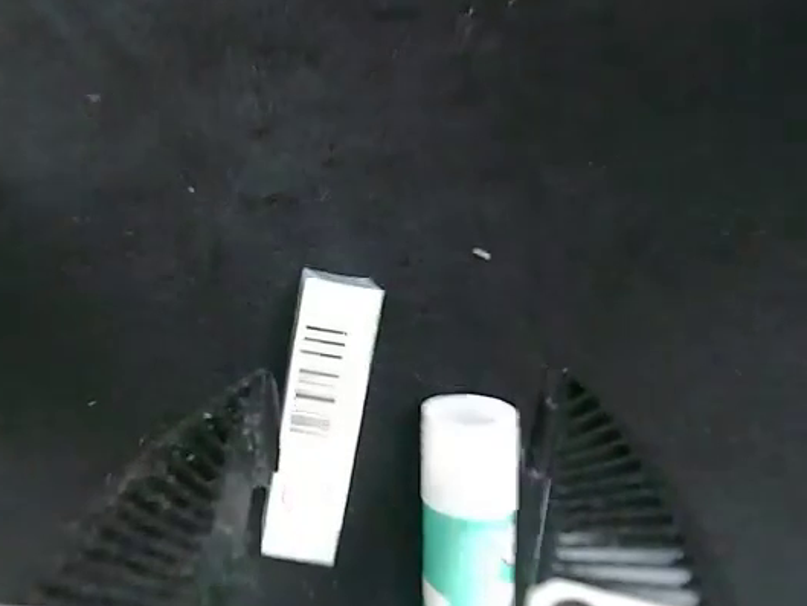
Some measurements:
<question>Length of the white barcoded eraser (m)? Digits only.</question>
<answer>0.060</answer>
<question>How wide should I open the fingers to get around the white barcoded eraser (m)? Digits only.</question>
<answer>0.015</answer>
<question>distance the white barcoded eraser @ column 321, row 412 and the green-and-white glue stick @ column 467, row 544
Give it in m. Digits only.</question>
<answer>0.039</answer>
